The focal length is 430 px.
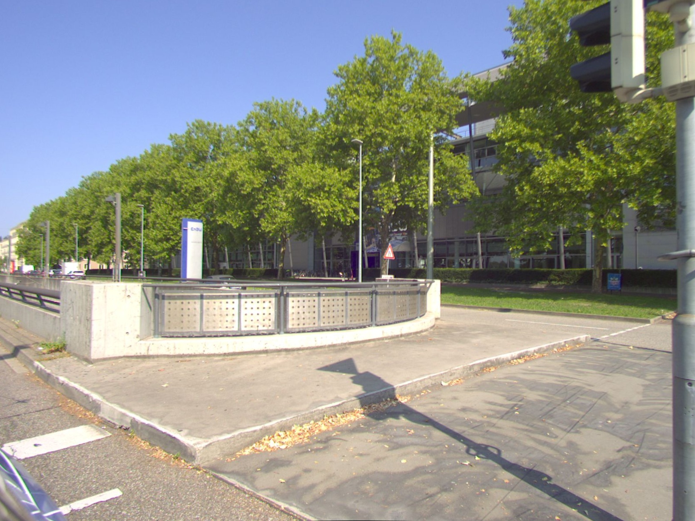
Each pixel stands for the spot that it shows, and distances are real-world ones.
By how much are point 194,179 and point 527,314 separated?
38.6 meters

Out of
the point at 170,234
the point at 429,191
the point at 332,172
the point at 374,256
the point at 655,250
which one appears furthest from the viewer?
the point at 374,256

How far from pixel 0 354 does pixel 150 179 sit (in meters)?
52.8

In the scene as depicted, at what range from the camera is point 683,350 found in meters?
8.22

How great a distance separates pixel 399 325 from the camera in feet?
26.0

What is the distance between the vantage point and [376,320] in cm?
768

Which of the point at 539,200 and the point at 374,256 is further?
the point at 374,256

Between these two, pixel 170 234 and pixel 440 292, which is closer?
pixel 440 292

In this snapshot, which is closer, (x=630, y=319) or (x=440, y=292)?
(x=440, y=292)

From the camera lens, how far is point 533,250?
19344 mm

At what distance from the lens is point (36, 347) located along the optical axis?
294 inches

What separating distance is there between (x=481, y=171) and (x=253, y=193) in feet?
83.6

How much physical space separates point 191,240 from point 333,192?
2054 cm

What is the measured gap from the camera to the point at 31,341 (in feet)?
26.9

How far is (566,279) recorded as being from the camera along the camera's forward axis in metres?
29.5

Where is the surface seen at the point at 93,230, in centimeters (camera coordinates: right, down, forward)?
(-4129, -480, 7189)

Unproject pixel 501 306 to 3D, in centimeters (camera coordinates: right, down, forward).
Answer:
(651, 188, 1817)

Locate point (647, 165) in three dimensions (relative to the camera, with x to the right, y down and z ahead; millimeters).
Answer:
(11493, -3555, 16240)

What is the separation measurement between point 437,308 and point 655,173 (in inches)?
528

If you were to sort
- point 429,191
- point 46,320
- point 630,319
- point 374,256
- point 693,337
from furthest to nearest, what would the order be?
point 374,256
point 429,191
point 630,319
point 693,337
point 46,320

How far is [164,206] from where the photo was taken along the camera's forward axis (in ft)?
160

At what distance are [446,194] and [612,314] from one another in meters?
17.2

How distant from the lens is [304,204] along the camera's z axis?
90.5 ft
